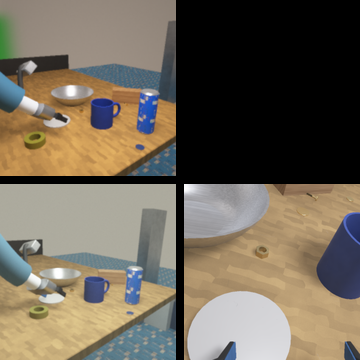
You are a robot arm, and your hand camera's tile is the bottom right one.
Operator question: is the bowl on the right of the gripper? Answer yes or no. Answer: No
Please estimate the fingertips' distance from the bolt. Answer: Roughly 12.6 in
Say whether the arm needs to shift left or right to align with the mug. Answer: Right
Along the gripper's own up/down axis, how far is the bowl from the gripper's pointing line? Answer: 4.9 in up
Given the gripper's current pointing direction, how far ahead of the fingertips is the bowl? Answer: Roughly 5.3 in
